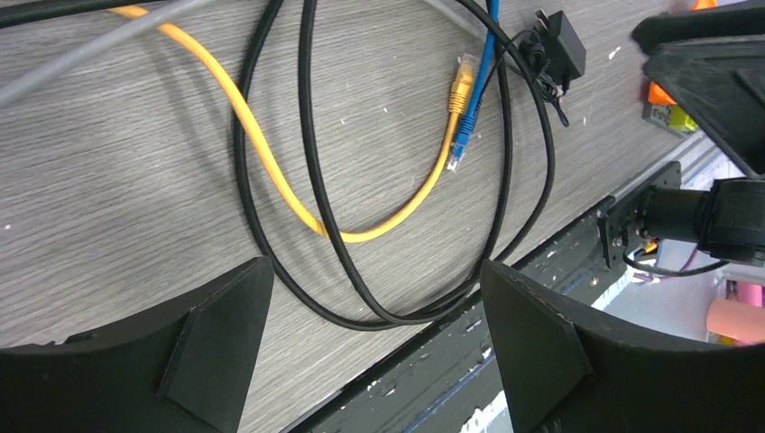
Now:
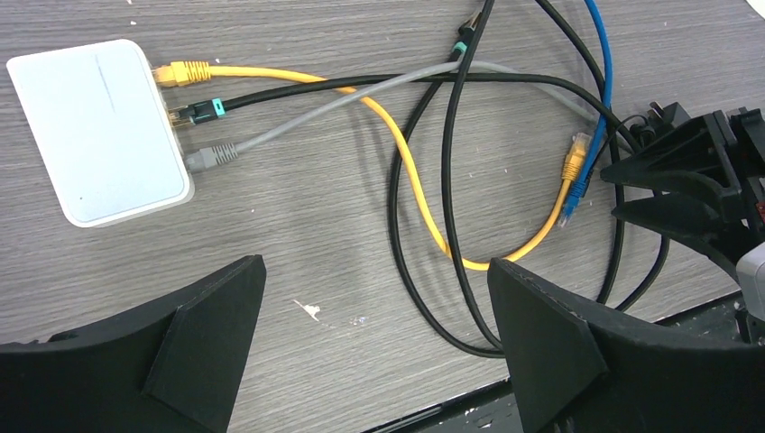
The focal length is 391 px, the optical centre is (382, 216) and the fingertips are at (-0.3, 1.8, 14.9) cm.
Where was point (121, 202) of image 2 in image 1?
out of view
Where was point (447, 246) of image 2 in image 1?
[320, 223]
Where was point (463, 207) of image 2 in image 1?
[337, 164]
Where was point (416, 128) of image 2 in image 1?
[259, 64]
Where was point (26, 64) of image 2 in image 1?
out of view
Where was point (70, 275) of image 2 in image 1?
out of view
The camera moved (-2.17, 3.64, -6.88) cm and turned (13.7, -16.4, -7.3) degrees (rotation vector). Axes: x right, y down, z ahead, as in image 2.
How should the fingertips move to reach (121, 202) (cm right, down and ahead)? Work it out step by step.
In image 1: out of view, so can't triangulate
Depth by eye ≈ 23.0 cm
Right of the camera ≈ -15.6 cm
Down from the camera ≈ -0.9 cm
From the fingertips = (right, down, depth) − fingertips = (-15.6, -0.9, 23.0) − (-0.3, 1.8, 14.9) = (-15.3, -2.7, 8.1) cm
Between the fingers? no
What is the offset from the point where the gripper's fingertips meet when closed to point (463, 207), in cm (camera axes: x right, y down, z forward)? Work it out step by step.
In image 1: (337, 164)
Lens distortion: small
With the camera's turn undone = (337, 164) rotated by (-13.7, 16.4, 7.3) degrees = (451, 260)
Disparity in y = 260 − 207 = 53 px
Pixels from centre = 260 − 216 = 44 px
Depth = (focal length × move down − pixels from centre × move ahead) / disparity = (391 × 3.64 − 44 × (-6.88)) / 53 = (1423.24 − (-302.72)) / 53 = 1725.96 / 53 = 32.6 cm
Right of the camera = (x − centre x) × depth / focal length = (463 − 382) × 32.6 / 391 = 6.8 cm
Down from the camera = (y − centre y) × depth / focal length = (207 − 216) × 32.6 / 391 = -0.8 cm
From the fingertips = (right, down, depth) − fingertips = (6.8, -0.8, 32.6) − (-0.3, 1.8, 14.9) = (7.1, -2.6, 17.7) cm
Between the fingers? no
